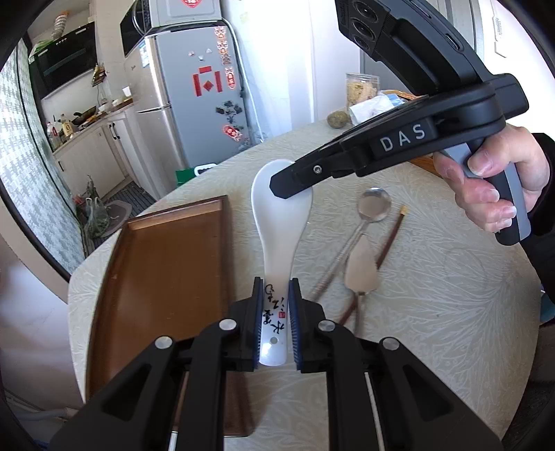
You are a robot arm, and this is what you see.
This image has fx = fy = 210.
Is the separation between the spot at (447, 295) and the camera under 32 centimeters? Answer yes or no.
yes

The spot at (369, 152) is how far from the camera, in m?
I'd estimate 0.085 meters.

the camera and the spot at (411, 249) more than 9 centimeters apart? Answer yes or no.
yes

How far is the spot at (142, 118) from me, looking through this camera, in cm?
I'd estimate 77.5 centimeters.

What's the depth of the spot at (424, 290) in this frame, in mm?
The depth is 185 millimeters.

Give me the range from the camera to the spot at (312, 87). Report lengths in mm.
The spot at (312, 87) sits about 853 millimeters away.

